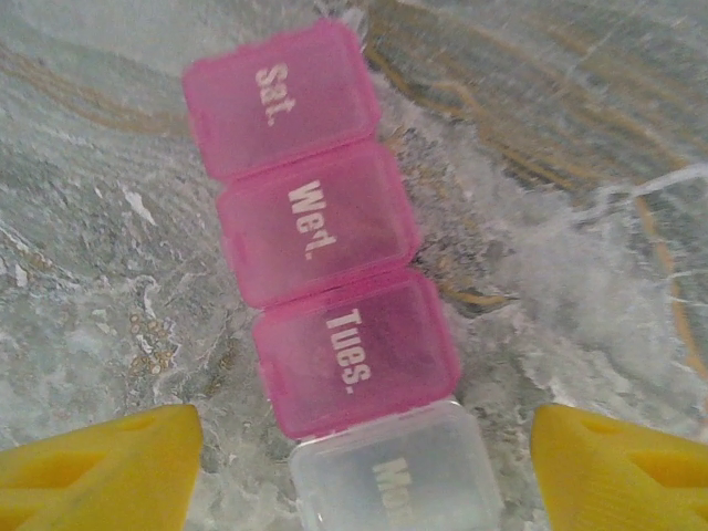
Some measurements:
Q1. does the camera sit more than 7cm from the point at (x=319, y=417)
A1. Yes.

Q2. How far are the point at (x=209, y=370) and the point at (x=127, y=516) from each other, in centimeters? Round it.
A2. Around 5cm.

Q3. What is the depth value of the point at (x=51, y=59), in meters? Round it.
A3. That's 0.12m.

